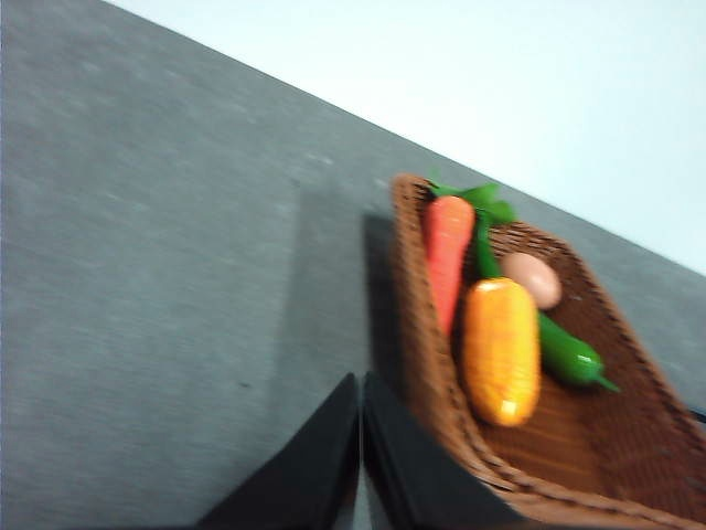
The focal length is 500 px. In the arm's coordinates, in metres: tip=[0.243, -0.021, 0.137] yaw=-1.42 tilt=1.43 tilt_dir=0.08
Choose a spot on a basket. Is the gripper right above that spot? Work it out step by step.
Basket: pixel (599, 458)
Going straight down, the gripper lands: below the image
Offset right in the image ≈ 0.218 m
Offset up in the image ≈ 0.132 m
Image right, in the arm's axes = (cos(yaw), sin(yaw)) = (cos(-1.42), sin(-1.42)) = (0.150, -0.989)
Image up, in the arm's axes = (-sin(yaw), cos(yaw)) = (0.989, 0.150)
Move = offset right · image right + offset up · image up = 0.218 · (0.150, -0.989) + 0.132 · (0.989, 0.150) = (0.163, -0.196) m
Goal = tip + move = (0.243, -0.021) + (0.163, -0.196) = (0.406, -0.217) m
Distance to move = √(0.163² + (-0.196)²) = 0.255 m
Lined up (within 0.02 m)? 0.255 ≥ 0.02, so no
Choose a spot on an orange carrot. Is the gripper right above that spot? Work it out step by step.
Orange carrot: pixel (449, 218)
Going straight down, the gripper lands: below the image
Offset right in the image ≈ 0.093 m
Offset up in the image ≈ 0.267 m
Image right, in the arm's axes = (cos(yaw), sin(yaw)) = (cos(-1.42), sin(-1.42)) = (0.150, -0.989)
Image up, in the arm's axes = (-sin(yaw), cos(yaw)) = (0.989, 0.150)
Move = offset right · image right + offset up · image up = 0.093 · (0.150, -0.989) + 0.267 · (0.989, 0.150) = (0.278, -0.052) m
Goal = tip + move = (0.243, -0.021) + (0.278, -0.052) = (0.521, -0.073) m
Distance to move = √(0.278² + (-0.052)²) = 0.283 m
Lined up (within 0.02 m)? 0.283 ≥ 0.02, so no
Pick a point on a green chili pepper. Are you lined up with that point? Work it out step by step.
Green chili pepper: pixel (575, 363)
Going straight down, the gripper lands: below the image
Offset right in the image ≈ 0.199 m
Offset up in the image ≈ 0.183 m
Image right, in the arm's axes = (cos(yaw), sin(yaw)) = (cos(-1.42), sin(-1.42)) = (0.150, -0.989)
Image up, in the arm's axes = (-sin(yaw), cos(yaw)) = (0.989, 0.150)
Move = offset right · image right + offset up · image up = 0.199 · (0.150, -0.989) + 0.183 · (0.989, 0.150) = (0.211, -0.169) m
Goal = tip + move = (0.243, -0.021) + (0.211, -0.169) = (0.454, -0.190) m
Distance to move = √(0.211² + (-0.169)²) = 0.270 m
Lined up (within 0.02 m)? 0.270 ≥ 0.02, so no
